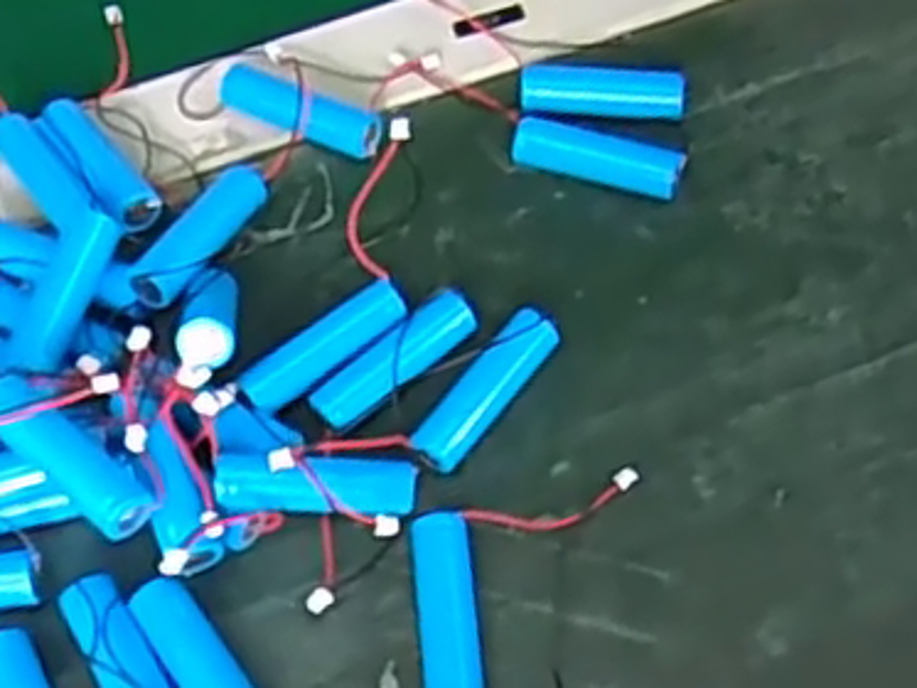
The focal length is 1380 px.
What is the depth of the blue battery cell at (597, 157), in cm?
41.7
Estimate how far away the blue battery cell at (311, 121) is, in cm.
41.9
